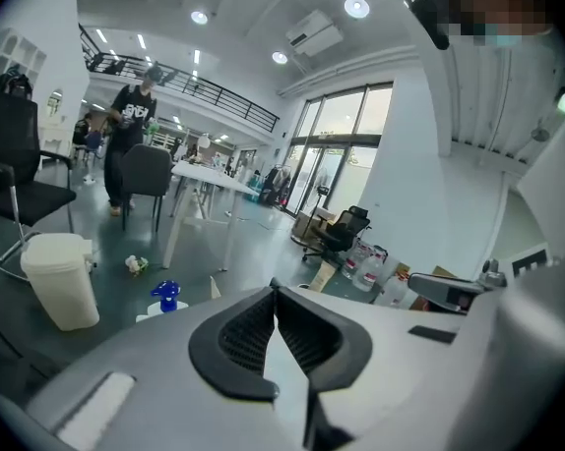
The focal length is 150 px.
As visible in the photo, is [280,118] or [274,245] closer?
[274,245]

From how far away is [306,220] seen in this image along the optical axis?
2.987 metres

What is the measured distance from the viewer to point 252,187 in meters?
4.572

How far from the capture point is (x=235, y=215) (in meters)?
1.071

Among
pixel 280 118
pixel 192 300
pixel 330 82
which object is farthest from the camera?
pixel 280 118

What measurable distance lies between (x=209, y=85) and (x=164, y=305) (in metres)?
6.479

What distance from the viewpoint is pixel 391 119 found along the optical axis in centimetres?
220.9

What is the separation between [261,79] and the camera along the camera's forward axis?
163.25 inches

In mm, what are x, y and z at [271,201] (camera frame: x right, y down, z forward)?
(-366, -771, 4786)

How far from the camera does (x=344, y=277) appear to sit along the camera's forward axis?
1.986m

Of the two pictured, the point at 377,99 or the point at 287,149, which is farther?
the point at 287,149

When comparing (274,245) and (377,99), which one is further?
(377,99)

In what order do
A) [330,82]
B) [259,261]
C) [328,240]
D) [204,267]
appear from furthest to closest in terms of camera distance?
[330,82] → [328,240] → [259,261] → [204,267]

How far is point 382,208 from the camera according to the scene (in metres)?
2.388

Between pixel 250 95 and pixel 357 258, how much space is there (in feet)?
20.485

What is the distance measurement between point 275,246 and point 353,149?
9.957 ft

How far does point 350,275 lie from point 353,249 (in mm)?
450

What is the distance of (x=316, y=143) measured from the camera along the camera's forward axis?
402.7 cm

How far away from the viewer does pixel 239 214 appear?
2.844m

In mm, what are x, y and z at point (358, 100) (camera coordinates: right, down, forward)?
(2139, -3328, 3035)

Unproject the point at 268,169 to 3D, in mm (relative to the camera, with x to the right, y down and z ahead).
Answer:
(-521, -2105, 5307)

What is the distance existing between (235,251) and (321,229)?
49.99 inches

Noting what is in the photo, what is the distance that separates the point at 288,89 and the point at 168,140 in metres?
5.340
